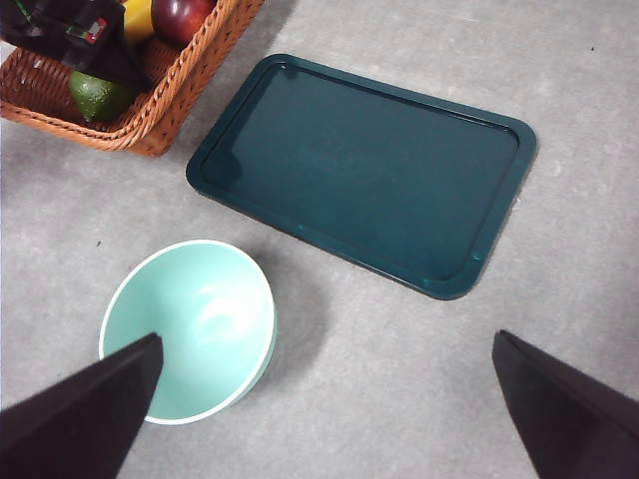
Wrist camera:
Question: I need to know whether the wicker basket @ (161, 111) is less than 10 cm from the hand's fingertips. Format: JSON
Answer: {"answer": false}

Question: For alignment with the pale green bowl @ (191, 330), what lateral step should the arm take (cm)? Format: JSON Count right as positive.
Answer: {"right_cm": -10.4}

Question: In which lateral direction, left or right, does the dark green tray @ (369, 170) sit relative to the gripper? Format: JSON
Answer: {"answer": "right"}

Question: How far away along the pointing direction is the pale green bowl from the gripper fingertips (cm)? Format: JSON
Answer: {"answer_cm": 19.1}

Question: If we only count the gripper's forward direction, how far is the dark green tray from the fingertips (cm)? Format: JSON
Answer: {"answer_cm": 26.5}

